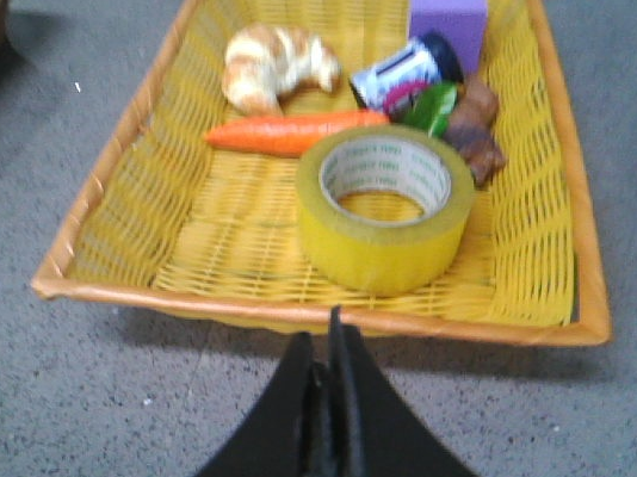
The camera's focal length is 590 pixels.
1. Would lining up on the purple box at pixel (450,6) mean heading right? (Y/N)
Y
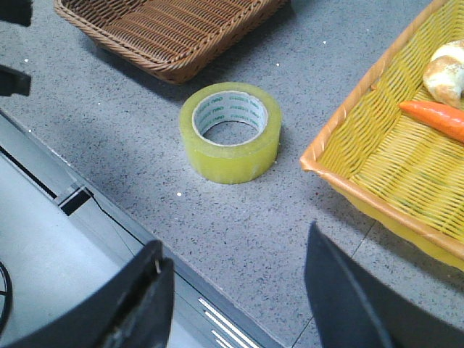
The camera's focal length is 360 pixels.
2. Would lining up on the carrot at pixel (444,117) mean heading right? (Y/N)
Y
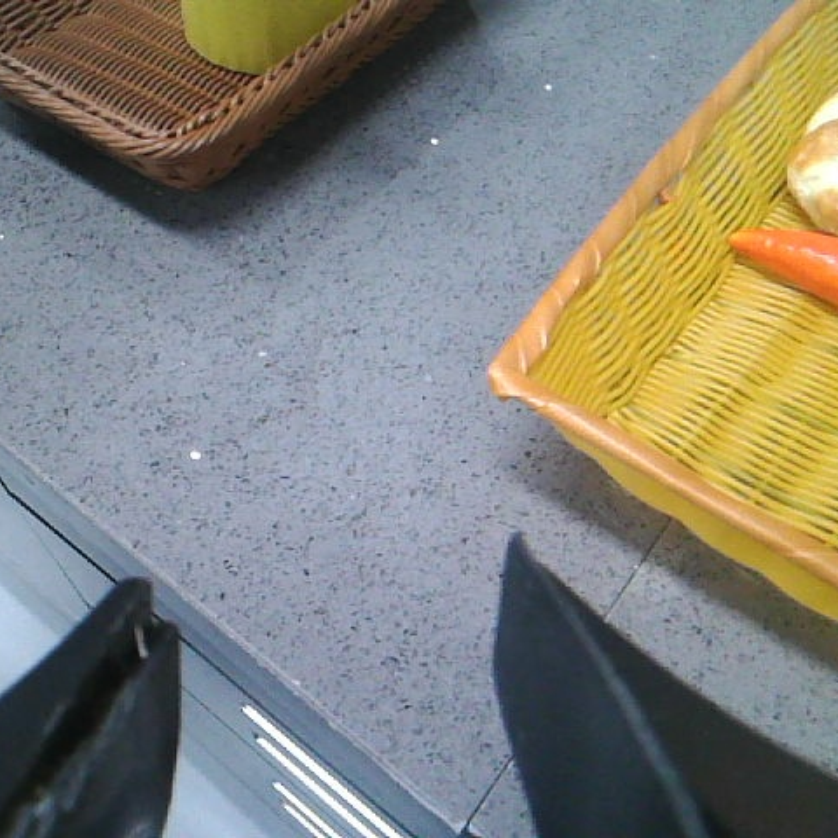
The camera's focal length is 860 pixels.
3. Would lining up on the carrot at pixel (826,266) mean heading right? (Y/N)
Y
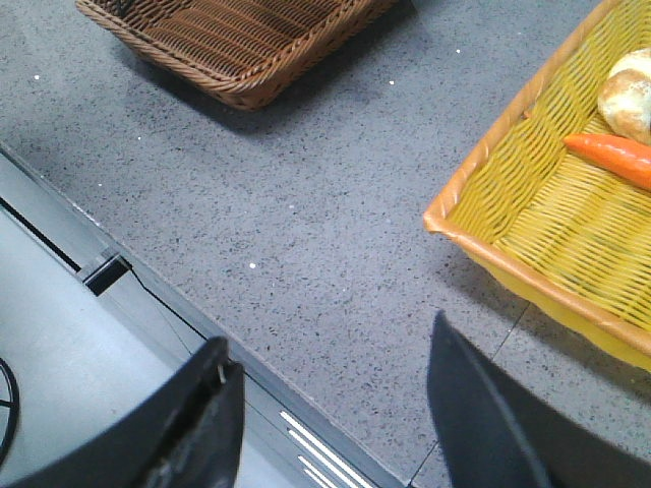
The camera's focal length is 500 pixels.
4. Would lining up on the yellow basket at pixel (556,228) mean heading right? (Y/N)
Y
